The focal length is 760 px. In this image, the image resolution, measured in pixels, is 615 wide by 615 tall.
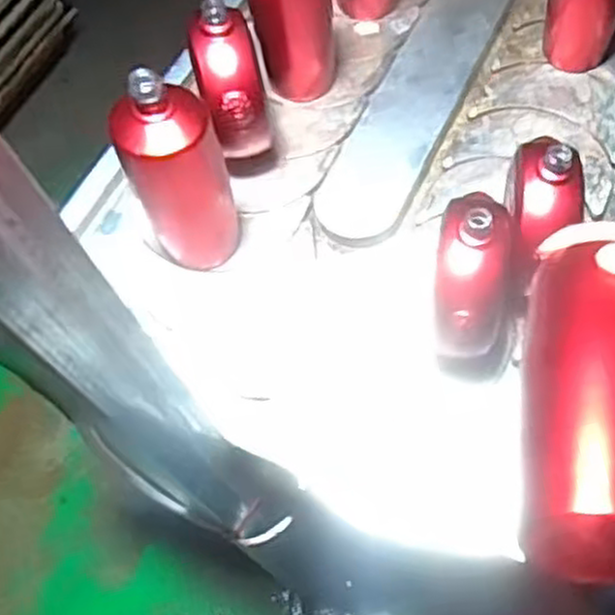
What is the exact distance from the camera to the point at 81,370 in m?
0.43

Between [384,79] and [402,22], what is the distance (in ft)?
0.32

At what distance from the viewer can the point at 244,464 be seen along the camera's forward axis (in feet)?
2.37

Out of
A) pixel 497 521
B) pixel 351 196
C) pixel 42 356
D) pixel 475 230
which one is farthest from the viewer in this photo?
pixel 497 521

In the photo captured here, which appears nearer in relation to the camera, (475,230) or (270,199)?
(475,230)

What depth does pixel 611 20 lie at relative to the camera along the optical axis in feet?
2.67

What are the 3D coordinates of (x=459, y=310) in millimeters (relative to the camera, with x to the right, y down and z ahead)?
(130, 3, 630)

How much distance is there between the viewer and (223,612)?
1.27 m

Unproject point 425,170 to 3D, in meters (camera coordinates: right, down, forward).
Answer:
(0.127, -0.142, 0.799)

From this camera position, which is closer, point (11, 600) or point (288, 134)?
point (288, 134)

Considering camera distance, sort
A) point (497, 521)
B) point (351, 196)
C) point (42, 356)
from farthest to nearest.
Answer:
point (497, 521) → point (351, 196) → point (42, 356)

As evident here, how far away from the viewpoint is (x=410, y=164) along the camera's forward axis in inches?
31.43

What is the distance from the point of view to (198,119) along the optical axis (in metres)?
0.66

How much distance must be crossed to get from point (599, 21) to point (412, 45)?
0.21m

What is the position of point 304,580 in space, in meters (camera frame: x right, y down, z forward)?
(-0.002, 0.461, 1.262)

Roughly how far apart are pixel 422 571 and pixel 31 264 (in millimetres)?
991

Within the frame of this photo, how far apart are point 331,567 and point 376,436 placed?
0.23 m

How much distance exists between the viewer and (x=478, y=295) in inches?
25.05

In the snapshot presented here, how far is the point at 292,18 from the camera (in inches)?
31.45

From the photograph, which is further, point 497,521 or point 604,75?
point 497,521

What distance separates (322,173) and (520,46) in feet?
0.94

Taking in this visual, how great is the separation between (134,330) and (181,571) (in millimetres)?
953

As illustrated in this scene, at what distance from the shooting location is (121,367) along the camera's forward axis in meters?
0.47
